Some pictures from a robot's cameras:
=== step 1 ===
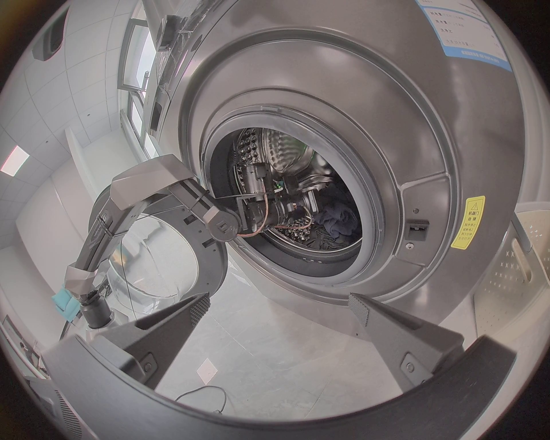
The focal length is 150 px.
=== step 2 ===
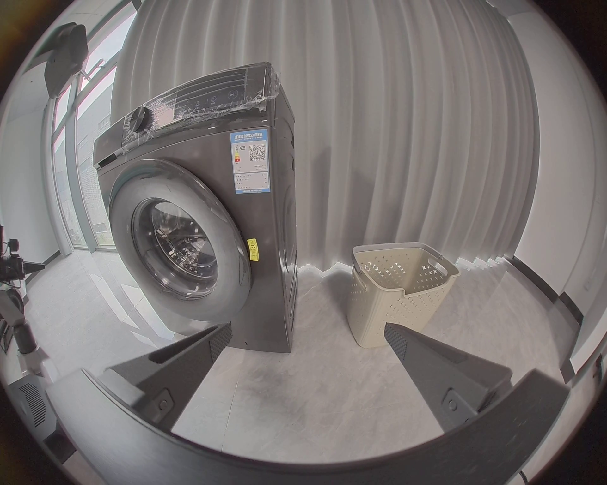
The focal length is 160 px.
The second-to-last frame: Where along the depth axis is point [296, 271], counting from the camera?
31.7 cm
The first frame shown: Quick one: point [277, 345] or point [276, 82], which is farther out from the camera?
point [277, 345]
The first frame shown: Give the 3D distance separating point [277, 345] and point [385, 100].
65.8 cm
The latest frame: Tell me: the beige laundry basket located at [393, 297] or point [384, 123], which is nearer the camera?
the beige laundry basket located at [393, 297]
